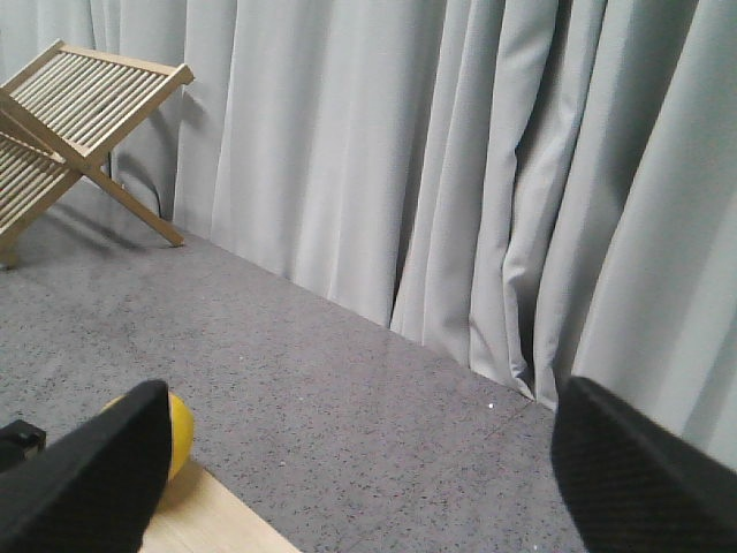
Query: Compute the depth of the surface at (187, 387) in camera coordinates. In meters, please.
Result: 0.54m.
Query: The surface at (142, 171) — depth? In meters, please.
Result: Approximately 0.99m.
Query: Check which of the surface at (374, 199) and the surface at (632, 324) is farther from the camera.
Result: Farther: the surface at (374, 199)
